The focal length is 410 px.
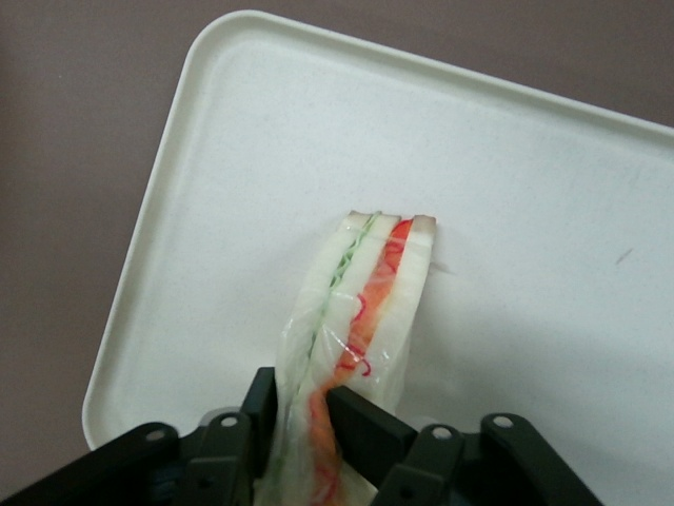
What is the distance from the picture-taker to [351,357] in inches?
5.77

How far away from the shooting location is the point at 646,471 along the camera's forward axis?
7.75 inches

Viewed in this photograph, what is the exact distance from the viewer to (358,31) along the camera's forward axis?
0.213 m

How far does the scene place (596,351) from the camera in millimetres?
198

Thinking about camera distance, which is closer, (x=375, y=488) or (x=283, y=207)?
(x=375, y=488)

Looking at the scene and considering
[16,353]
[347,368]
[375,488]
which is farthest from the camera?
[16,353]

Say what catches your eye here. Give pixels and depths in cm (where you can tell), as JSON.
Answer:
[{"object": "clear-wrapped sandwich", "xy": [363, 306]}, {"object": "cream tray", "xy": [549, 210], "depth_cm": 20.0}]

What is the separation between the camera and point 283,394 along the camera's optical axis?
14.2 centimetres

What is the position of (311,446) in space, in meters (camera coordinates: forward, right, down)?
(0.134, -0.009, 0.062)

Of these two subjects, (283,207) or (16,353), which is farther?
(16,353)

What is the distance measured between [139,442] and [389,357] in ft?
0.269

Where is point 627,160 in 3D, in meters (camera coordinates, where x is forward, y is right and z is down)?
(0.193, 0.137, -0.047)

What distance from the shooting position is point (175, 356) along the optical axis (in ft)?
0.774

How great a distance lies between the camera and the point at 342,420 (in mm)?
128

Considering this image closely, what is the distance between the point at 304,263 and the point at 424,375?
0.087m

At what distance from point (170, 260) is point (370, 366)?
14.5 centimetres

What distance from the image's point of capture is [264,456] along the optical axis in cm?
13.1

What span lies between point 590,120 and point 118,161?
10.04 inches
